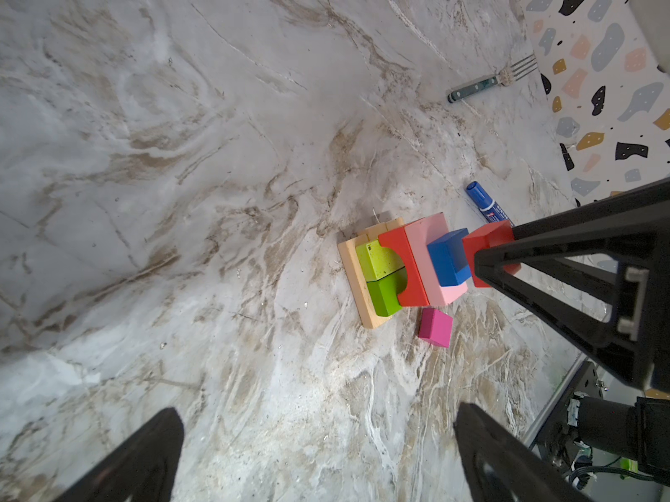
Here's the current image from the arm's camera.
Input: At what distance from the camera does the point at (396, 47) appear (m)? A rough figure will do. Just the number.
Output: 0.34
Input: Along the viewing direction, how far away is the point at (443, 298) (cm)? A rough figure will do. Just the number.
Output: 21
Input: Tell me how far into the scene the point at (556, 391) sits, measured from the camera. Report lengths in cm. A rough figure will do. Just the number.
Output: 42
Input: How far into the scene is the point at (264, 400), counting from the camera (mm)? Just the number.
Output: 201
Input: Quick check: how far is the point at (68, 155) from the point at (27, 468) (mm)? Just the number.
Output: 159
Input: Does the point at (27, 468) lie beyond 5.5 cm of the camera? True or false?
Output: True
